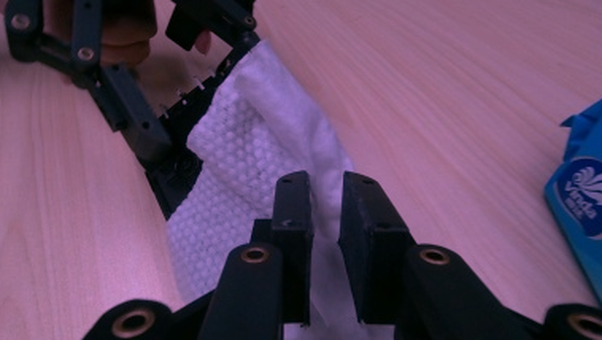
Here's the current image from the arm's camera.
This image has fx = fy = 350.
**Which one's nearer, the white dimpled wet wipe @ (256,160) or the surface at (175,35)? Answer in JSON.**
{"value": "white dimpled wet wipe @ (256,160)"}

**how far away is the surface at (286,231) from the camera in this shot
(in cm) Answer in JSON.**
{"value_cm": 7.1}

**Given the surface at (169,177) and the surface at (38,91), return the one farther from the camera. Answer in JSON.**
{"value": "surface at (38,91)"}

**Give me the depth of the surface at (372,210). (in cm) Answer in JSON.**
{"value_cm": 8.0}

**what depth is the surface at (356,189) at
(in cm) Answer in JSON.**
{"value_cm": 9.0}

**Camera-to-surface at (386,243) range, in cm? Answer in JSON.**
{"value_cm": 7.2}

